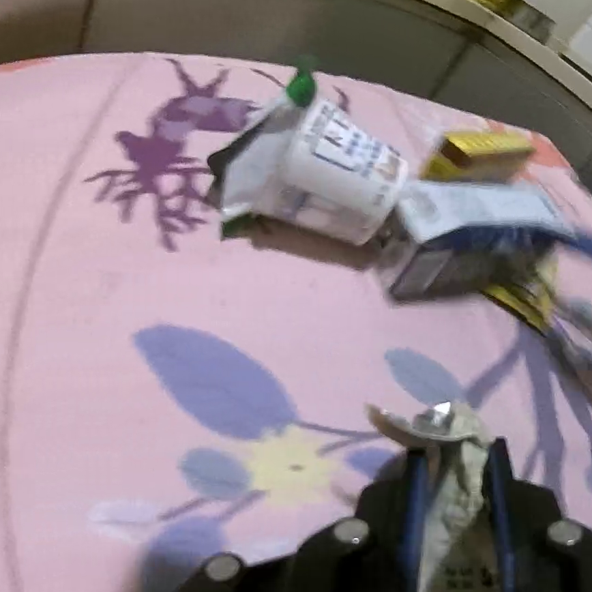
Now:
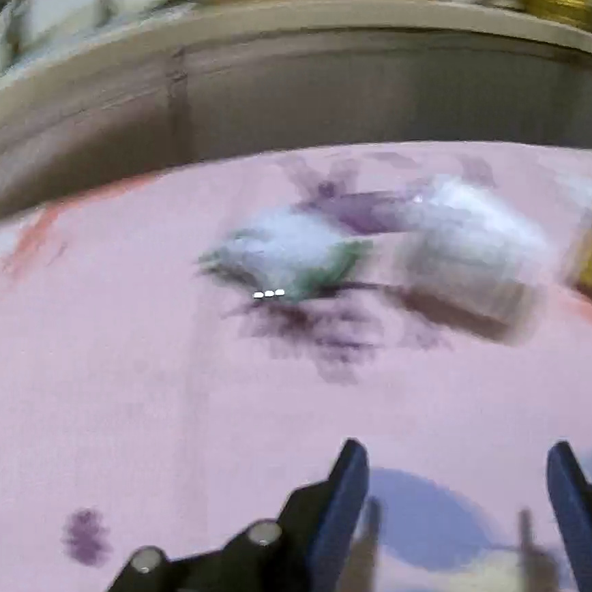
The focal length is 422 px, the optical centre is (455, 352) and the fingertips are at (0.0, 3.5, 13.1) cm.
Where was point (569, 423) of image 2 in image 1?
[391, 329]
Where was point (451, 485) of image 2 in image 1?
[261, 358]
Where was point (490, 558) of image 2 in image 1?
[291, 433]
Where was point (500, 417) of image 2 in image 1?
[319, 306]
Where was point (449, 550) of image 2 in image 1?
[249, 418]
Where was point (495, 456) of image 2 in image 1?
[309, 339]
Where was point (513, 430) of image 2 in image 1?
[330, 322]
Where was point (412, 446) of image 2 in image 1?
[229, 315]
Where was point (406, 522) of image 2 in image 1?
[207, 383]
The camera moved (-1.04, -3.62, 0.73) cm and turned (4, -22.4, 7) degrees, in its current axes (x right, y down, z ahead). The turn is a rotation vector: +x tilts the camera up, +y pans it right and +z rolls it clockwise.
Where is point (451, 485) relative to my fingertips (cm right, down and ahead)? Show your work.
Same point in image 1: (261, 358)
Lens distortion: significant, but it mostly cancels in the depth
With the camera's turn undone = (261, 358) rotated by (-4, 22.4, -7) degrees = (441, 398)
Disparity in y = 398 - 485 = -87 px
Pixels from centre = 398 - 352 = 46 px
Depth = (focal length × move down - pixels from centre × move ahead) / disparity = (422 × (-3.62) - 46 × 0.73) / (-87) = (-1527.64 - 33.58) / (-87) = -1561.22 / (-87) = 17.9 cm
Right of the camera ≈ -0.2 cm
Down from the camera ≈ 5.8 cm
From the fingertips = (right, down, depth) - fingertips = (-0.2, 5.8, 17.9) - (0.0, 3.5, 13.1) = (-0.2, 2.3, 4.8) cm
Between the fingers? no
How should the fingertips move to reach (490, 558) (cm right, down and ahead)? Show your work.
Same point in image 1: (291, 433)
Lens distortion: too large to triangulate
Depth ≈ 15.2 cm
Right of the camera ≈ 1.3 cm
Down from the camera ≈ 8.1 cm
From the fingertips = (right, down, depth) - fingertips = (1.3, 8.1, 15.2) - (0.0, 3.5, 13.1) = (1.3, 4.6, 2.1) cm
Between the fingers? no
